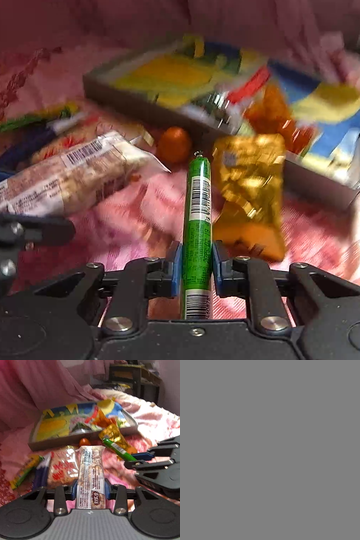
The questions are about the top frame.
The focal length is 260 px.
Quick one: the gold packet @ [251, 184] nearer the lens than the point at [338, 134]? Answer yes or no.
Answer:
yes
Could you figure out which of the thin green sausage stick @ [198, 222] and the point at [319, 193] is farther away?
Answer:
the point at [319, 193]
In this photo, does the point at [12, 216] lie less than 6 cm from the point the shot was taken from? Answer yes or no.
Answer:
no
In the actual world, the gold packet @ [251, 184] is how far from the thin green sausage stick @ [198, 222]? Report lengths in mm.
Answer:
91 mm
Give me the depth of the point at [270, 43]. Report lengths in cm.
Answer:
53.8 cm
